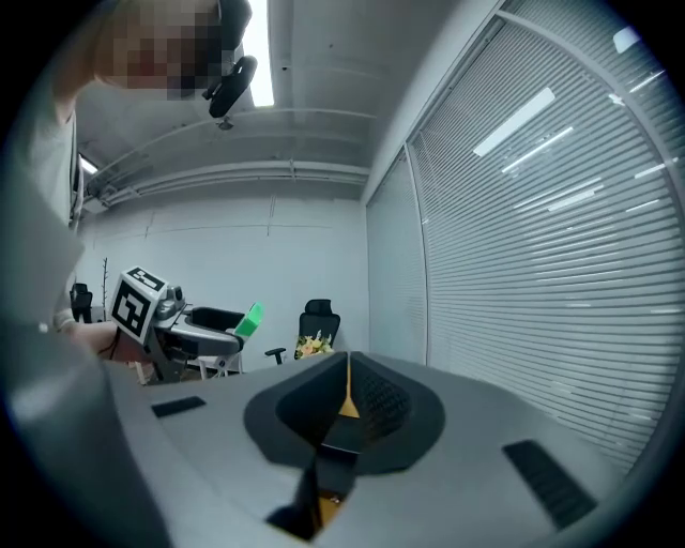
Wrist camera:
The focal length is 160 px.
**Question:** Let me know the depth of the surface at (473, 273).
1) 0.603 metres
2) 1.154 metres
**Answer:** 1) 0.603 metres

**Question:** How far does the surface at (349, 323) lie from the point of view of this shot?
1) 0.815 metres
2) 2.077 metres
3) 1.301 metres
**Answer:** 2) 2.077 metres

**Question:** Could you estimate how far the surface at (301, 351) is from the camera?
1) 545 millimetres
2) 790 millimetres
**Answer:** 1) 545 millimetres

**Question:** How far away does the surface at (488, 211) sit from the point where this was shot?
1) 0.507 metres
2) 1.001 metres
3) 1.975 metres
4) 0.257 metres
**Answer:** 1) 0.507 metres

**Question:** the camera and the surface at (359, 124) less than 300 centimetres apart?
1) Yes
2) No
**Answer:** 1) Yes

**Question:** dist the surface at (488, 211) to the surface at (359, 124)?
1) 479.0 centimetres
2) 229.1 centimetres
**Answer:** 2) 229.1 centimetres

